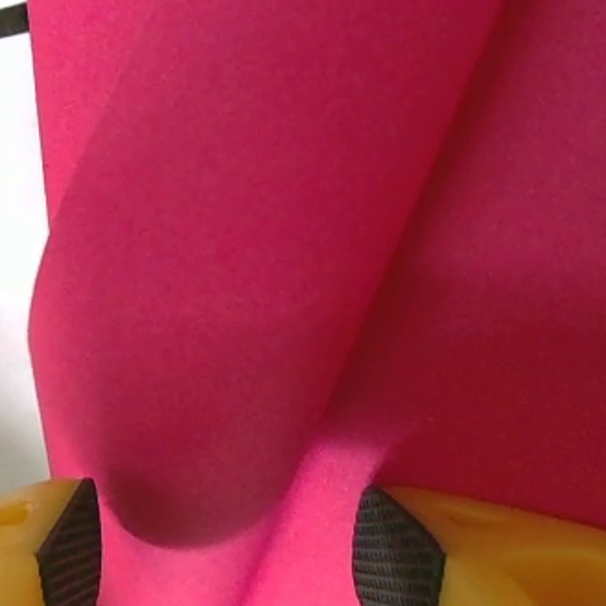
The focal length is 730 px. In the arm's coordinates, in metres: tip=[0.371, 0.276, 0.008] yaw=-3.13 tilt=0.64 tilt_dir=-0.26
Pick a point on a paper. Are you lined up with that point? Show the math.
Paper: at (581, 341)
Where the gripper would land if it went straight down: (256, 498)
Offset right in the picture ≈ 0.035 m
Offset up in the picture ≈ 0.030 m
Picture right, in the arm's axes = (cos(yaw), sin(yaw)) = (cos(-3.13), sin(-3.13)) = (-1.000, -0.012)
Picture up, in the arm's axes = (-sin(yaw), cos(yaw)) = (0.012, -1.000)
Move = offset right × picture right + offset up × picture up = 0.035 × (-1.000, -0.012) + 0.030 × (0.012, -1.000) = (-0.035, -0.030) m
New position = tip + move = (0.371, 0.276) + (-0.035, -0.030) = (0.336, 0.246) m
Distance to move = √((-0.035)² + (-0.030)²) = 0.046 m
Lined up (within 0.02 m)? 0.046 ≥ 0.02, so no
